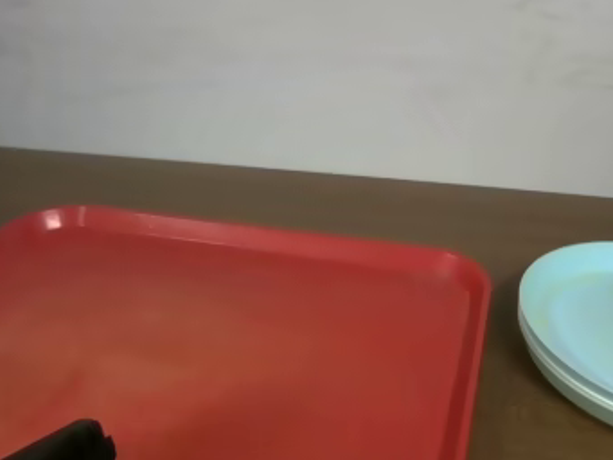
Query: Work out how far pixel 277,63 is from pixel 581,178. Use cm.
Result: About 33.8 centimeters
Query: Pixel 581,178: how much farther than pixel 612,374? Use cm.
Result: About 24.3 centimeters
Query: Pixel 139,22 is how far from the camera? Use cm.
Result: About 64.5 centimeters
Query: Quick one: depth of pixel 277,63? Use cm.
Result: About 61.9 centimeters
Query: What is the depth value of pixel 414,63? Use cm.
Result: About 57.4 centimeters
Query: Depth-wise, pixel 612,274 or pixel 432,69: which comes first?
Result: Pixel 612,274
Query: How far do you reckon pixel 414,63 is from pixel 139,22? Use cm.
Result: About 29.5 centimeters
